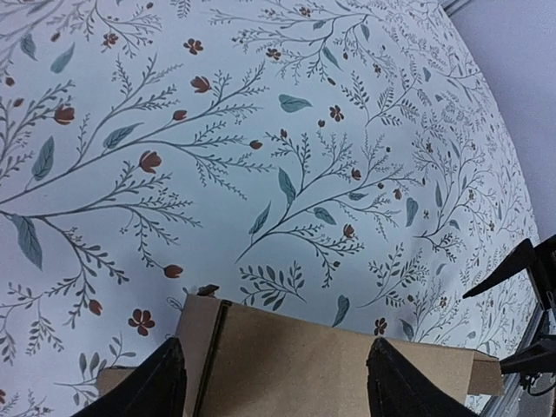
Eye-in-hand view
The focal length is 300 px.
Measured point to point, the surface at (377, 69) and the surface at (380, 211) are 17.2 cm apart.
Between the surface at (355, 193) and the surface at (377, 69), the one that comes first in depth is the surface at (355, 193).
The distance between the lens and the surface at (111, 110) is 17.9 cm.
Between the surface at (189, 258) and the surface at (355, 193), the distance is 15.1 cm.
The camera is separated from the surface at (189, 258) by 18.5 cm.
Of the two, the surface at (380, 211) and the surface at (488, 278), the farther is the surface at (380, 211).
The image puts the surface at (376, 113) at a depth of 29.1 cm.
